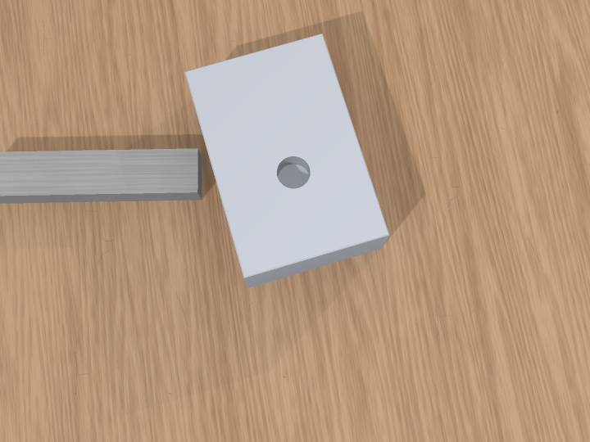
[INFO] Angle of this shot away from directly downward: 12 degrees
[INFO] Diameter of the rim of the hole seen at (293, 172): 1.4 cm
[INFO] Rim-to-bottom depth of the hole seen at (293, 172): 1.2 cm
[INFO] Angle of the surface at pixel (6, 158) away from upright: 90 degrees
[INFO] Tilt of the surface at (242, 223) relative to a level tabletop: 0 degrees
